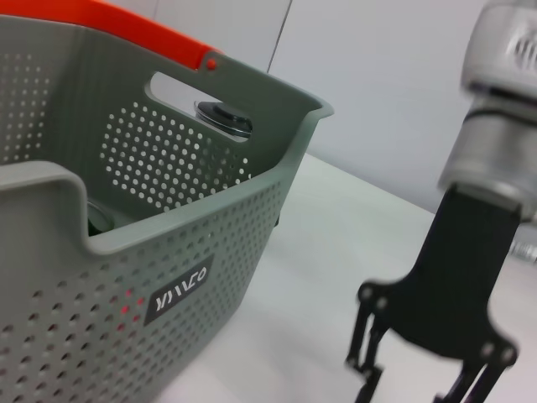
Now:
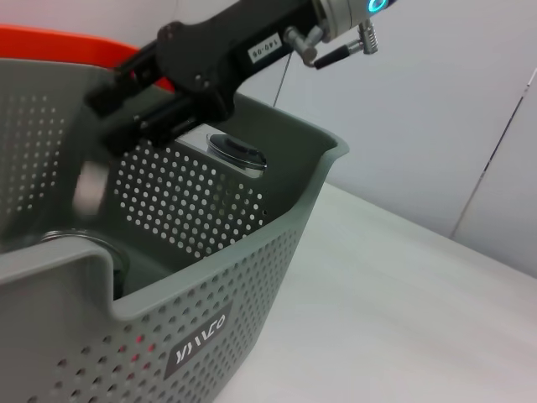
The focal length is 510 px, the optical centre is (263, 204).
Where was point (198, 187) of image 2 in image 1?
[184, 151]
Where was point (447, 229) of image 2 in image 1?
[435, 205]
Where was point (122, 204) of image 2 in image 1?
[108, 168]
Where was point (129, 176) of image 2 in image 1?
[115, 140]
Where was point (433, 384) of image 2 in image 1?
[413, 348]
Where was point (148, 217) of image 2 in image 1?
[135, 181]
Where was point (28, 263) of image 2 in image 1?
out of view
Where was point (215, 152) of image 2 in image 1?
[202, 118]
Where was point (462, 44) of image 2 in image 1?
[454, 19]
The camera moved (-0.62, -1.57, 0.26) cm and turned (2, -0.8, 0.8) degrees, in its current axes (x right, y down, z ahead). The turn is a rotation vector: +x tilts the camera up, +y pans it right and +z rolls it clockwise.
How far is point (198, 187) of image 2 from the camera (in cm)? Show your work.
Match in image 1: (184, 151)
Lens distortion: small
Without the rotation = (184, 151) rotated by (-2, 0.8, -0.8) degrees = (191, 170)
Disparity in y = 170 - 187 = -17 px
Pixels from centre = 170 - 204 = -34 px
Depth = (focal length * move down - pixels from centre * move ahead) / disparity = (510 * (-1.57) - (-34) * 0.26) / (-17) = (-800.7 - (-8.84)) / (-17) = -791.86 / (-17) = 46.6 cm
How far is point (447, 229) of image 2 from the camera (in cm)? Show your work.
Match in image 1: (435, 205)
Lens distortion: small
Without the rotation = (435, 205) rotated by (-2, 0.8, -0.8) degrees = (443, 220)
Disparity in y = 220 - 229 = -9 px, too small to triangulate
Depth by eye ≈ 87.6 cm
